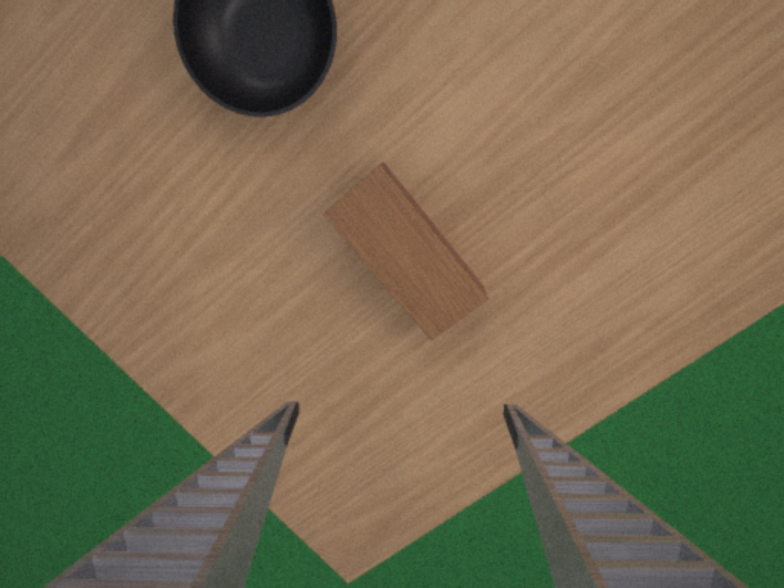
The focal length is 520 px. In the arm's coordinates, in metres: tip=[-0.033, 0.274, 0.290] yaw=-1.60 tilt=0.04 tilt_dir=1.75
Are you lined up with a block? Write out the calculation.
Block: pixel (406, 251)
Spot straight below the gripper: (413, 264)
Offset right in the image ≈ -0.004 m
Offset up in the image ≈ 0.010 m
Image right, in the arm's axes = (cos(yaw), sin(yaw)) = (cos(-1.60), sin(-1.60)) = (-0.029, -1.000)
Image up, in the arm's axes = (-sin(yaw), cos(yaw)) = (1.000, -0.029)
Move = offset right × image right + offset up × image up = -0.004 × (-0.029, -1.000) + 0.010 × (1.000, -0.029) = (0.010, 0.004) m
Goal = tip + move = (-0.033, 0.274) + (0.010, 0.004) = (-0.023, 0.278) m
Distance to move = √(0.010² + 0.004²) = 0.011 m
Lined up (within 0.02 m)? 0.011 < 0.02, so yes
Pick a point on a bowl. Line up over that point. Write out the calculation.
Bowl: pixel (256, 51)
Spot straight below the gripper: (413, 264)
Offset right in the image ≈ -0.111 m
Offset up in the image ≈ 0.143 m
Image right, in the arm's axes = (cos(yaw), sin(yaw)) = (cos(-1.60), sin(-1.60)) = (-0.029, -1.000)
Image up, in the arm's axes = (-sin(yaw), cos(yaw)) = (1.000, -0.029)
Move = offset right × image right + offset up × image up = -0.111 × (-0.029, -1.000) + 0.143 × (1.000, -0.029) = (0.146, 0.107) m
Goal = tip + move = (-0.033, 0.274) + (0.146, 0.107) = (0.113, 0.381) m
Distance to move = √(0.146² + 0.107²) = 0.181 m
Lined up already (within 0.02 m)? 0.181 ≥ 0.02, so no
